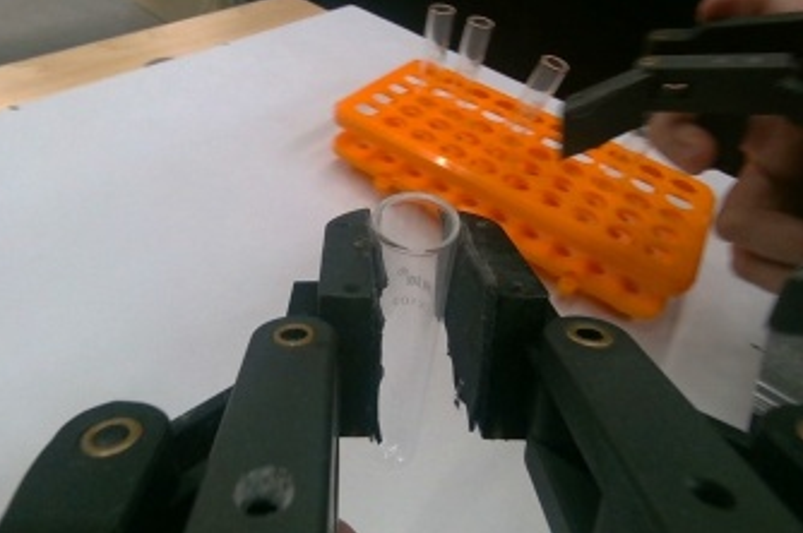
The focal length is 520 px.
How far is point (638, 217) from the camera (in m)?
0.320
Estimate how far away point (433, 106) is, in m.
0.382
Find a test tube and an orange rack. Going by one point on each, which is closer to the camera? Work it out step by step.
Test tube: pixel (414, 222), depth ≈ 10.6 cm
Orange rack: pixel (604, 214), depth ≈ 31.4 cm
Compare the depths: 10.6 < 31.4
Closer to the camera: test tube
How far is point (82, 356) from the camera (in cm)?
24.9
